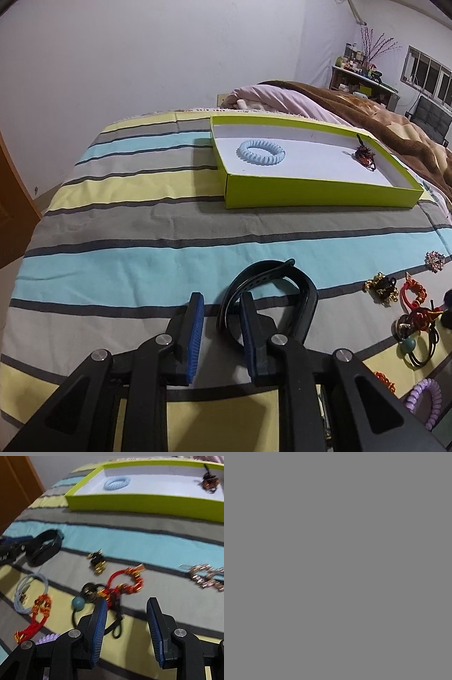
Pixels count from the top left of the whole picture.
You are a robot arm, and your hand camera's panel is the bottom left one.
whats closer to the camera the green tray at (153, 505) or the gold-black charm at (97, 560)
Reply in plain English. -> The gold-black charm sits closer.
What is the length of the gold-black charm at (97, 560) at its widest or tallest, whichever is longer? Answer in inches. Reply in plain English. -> Estimated 1 inch.
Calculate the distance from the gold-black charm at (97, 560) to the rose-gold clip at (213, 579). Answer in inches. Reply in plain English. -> Just about 5 inches.
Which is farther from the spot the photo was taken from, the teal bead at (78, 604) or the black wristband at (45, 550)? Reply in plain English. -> Farther: the black wristband
